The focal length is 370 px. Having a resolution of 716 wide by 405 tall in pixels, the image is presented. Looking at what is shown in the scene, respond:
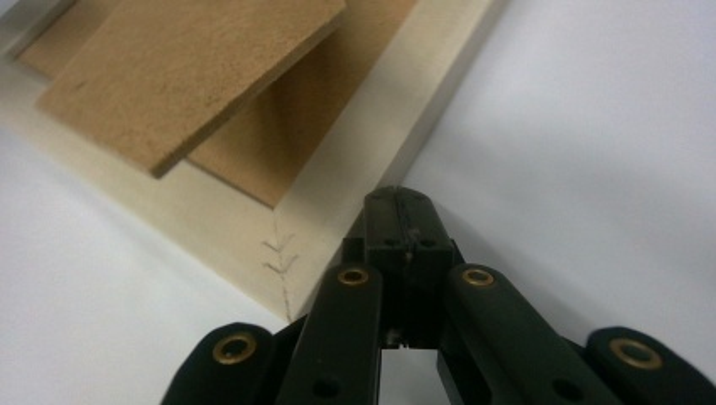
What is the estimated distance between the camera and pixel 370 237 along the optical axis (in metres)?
0.08

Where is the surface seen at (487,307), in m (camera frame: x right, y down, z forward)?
(0.022, 0.018, 0.063)

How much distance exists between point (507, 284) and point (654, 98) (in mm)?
121

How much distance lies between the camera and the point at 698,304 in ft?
0.38

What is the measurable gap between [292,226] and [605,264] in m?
0.11

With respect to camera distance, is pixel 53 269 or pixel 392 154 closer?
pixel 392 154

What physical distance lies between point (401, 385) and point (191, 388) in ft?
0.24

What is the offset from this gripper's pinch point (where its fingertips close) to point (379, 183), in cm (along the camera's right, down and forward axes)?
(-0.1, -1.3, 2.1)

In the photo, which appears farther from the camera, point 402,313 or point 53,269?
point 53,269

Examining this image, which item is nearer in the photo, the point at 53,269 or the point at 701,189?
the point at 701,189

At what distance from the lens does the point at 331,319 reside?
6.1 centimetres

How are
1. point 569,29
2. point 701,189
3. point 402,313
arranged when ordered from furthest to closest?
point 569,29, point 701,189, point 402,313

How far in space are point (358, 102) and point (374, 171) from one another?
1.72 inches

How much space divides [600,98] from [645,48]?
0.03m

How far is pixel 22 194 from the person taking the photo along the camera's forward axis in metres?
0.20

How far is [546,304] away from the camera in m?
0.12

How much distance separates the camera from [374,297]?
6.6 centimetres

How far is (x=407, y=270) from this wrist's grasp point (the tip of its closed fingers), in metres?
0.03

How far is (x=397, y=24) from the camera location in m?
0.18

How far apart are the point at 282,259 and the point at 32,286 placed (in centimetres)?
13.5

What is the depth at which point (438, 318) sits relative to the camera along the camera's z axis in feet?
0.26

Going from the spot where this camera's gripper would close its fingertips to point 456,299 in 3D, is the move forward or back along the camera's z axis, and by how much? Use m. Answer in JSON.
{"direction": "back", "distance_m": 0.045}

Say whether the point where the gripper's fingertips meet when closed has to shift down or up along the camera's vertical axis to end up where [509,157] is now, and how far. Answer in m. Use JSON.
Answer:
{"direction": "up", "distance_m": 0.024}

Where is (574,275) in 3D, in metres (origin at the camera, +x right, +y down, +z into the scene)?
(0.075, 0.025, 0.126)

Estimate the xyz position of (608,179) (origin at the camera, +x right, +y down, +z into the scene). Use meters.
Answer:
(0.092, -0.008, 0.133)

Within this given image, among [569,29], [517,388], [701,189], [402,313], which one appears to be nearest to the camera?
[517,388]

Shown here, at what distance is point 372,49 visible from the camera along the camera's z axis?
0.18 meters
